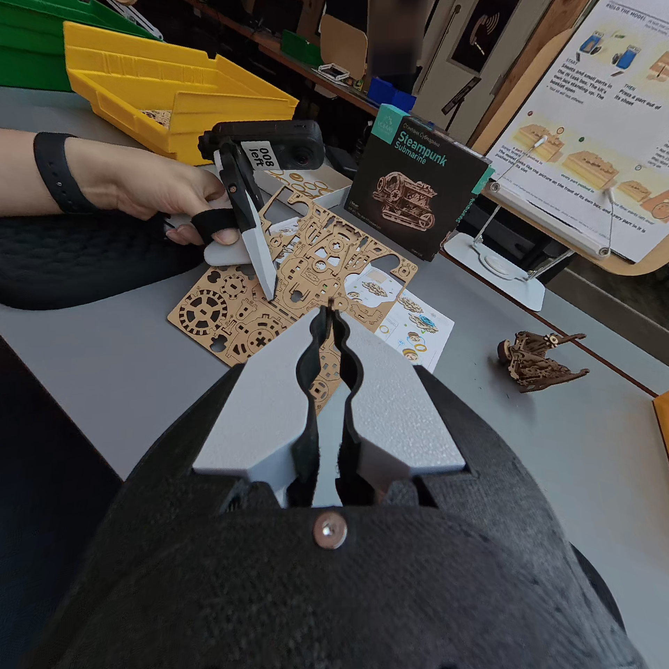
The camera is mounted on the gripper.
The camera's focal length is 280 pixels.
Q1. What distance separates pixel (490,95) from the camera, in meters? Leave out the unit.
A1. 3.503

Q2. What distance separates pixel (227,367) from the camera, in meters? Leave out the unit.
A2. 0.252

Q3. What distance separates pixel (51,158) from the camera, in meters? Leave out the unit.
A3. 0.231

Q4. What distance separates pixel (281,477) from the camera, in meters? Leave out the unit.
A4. 0.070

